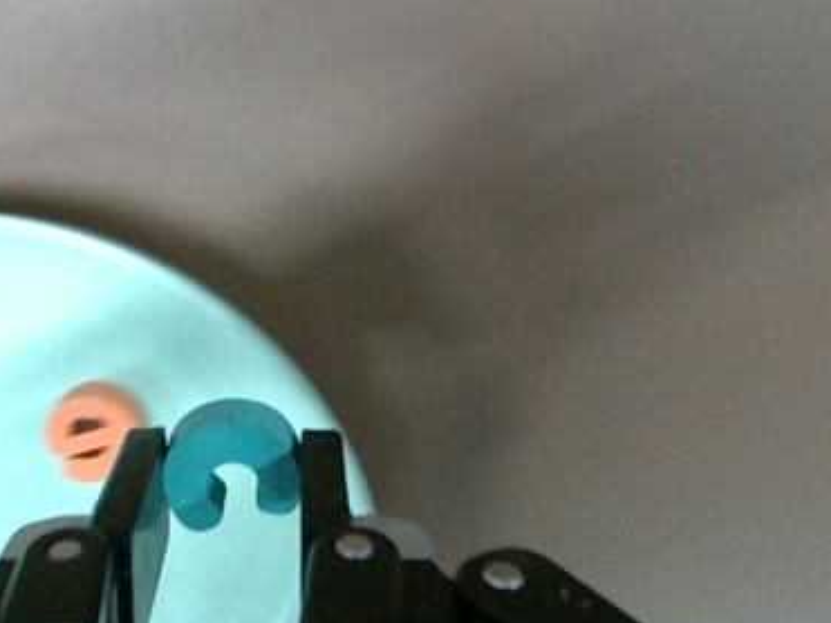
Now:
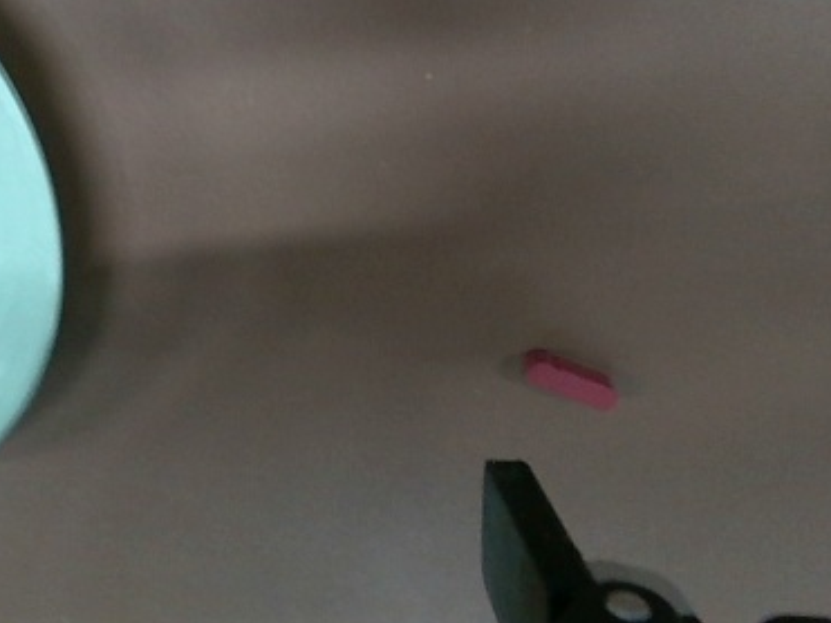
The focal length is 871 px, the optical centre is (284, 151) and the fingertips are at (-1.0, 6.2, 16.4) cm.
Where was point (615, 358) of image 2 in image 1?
out of view
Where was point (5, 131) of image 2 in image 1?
[246, 367]
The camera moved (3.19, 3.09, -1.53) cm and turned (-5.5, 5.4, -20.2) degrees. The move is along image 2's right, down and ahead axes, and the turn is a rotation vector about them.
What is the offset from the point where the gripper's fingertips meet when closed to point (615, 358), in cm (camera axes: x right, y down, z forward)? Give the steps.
Same point in image 1: out of view, so can't triangulate
Depth: about 25.7 cm
Right of the camera = (x - centre x) * depth / focal length = (615 - 284) * 25.7 / 871 = 9.8 cm
Down from the camera = (y - centre y) * depth / focal length = (358 - 151) * 25.7 / 871 = 6.1 cm
From the fingertips = (right, down, depth) - fingertips = (9.8, 6.1, 25.7) - (-1.0, 6.2, 16.4) = (10.8, -0.1, 9.3) cm
If I closed now, would that point be between the fingertips? no
